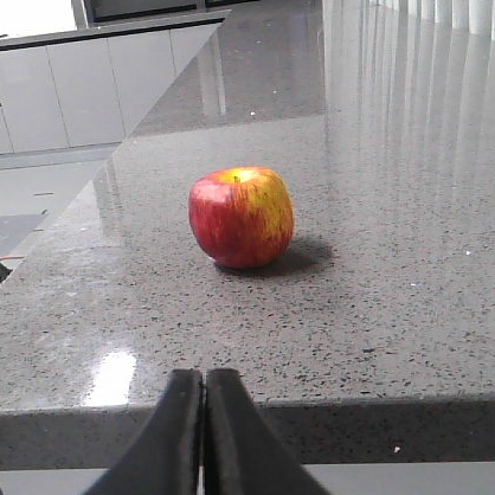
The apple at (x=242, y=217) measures seven centimetres across.
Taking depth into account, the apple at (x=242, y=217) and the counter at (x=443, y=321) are thirteen centimetres apart.
